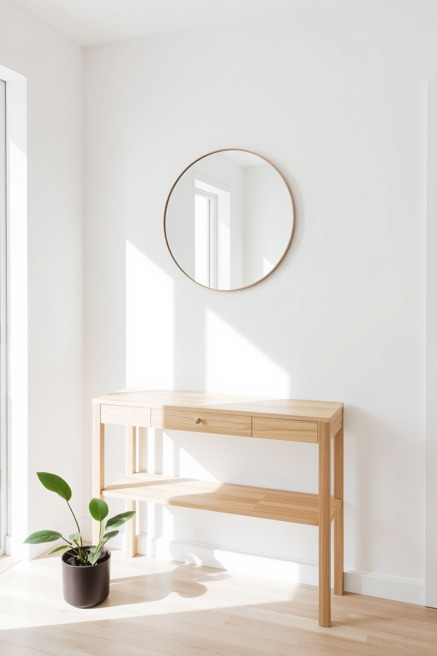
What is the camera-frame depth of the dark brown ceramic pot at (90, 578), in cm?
220.1
